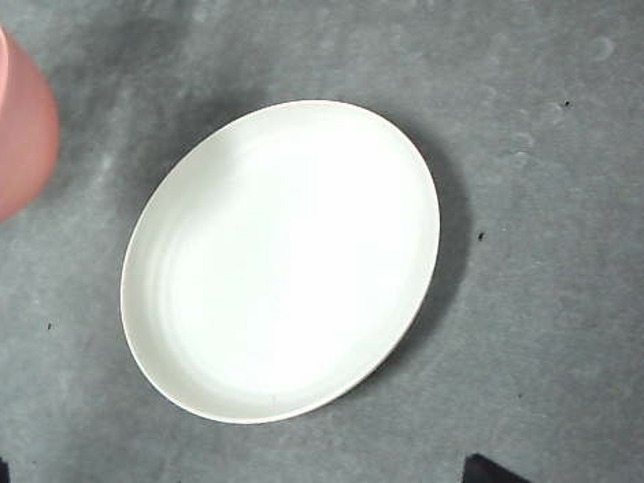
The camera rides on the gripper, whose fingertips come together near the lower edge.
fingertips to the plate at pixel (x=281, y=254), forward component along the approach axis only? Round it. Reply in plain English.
Along where the gripper points, the separation between its tips and the plate is 26 centimetres.
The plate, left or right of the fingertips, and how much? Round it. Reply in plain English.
The left-right offset of the plate with respect to the end effector is 3 centimetres right.
